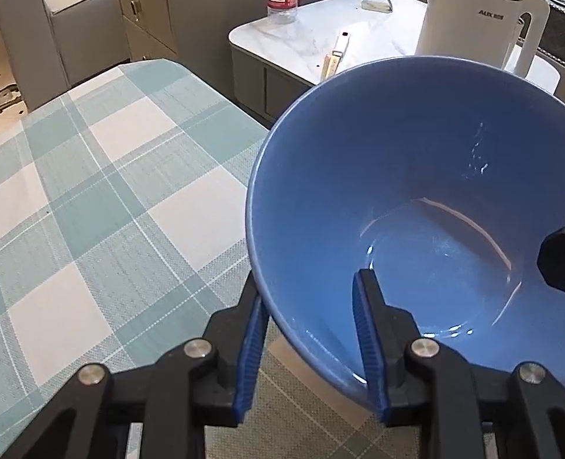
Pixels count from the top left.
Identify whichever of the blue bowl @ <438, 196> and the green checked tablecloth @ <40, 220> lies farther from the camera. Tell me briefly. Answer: The green checked tablecloth, by depth.
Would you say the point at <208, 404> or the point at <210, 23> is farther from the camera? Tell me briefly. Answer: I think the point at <210, 23>.
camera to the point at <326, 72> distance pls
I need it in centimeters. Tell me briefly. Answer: Somewhere near 54.8 centimetres.
